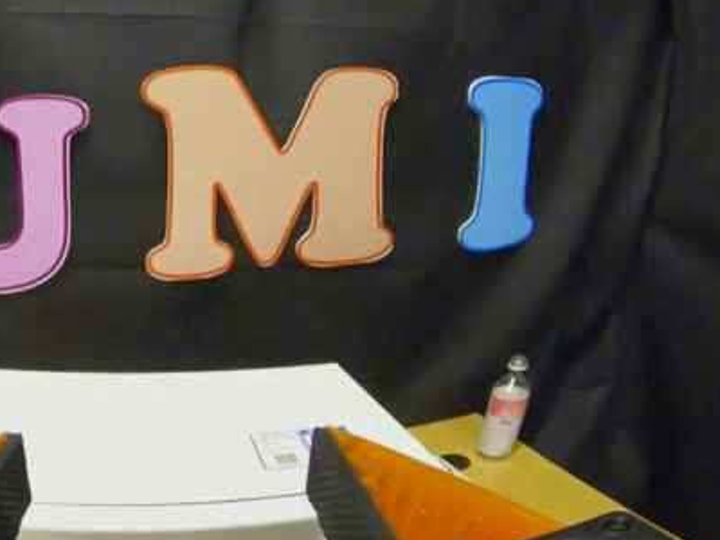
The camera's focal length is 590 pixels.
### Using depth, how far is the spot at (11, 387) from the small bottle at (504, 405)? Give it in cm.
~62.4 centimetres

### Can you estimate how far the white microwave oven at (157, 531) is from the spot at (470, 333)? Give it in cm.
~67.2 centimetres

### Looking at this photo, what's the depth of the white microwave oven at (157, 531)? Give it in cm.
~32.6 centimetres

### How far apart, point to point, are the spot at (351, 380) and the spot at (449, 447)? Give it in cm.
~36.5 centimetres

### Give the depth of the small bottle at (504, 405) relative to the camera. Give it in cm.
~78.3 centimetres

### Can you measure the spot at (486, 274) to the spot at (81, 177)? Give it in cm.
~63.1 centimetres

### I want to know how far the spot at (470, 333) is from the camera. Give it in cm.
~92.3 centimetres

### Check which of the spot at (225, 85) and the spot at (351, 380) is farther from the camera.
The spot at (225, 85)

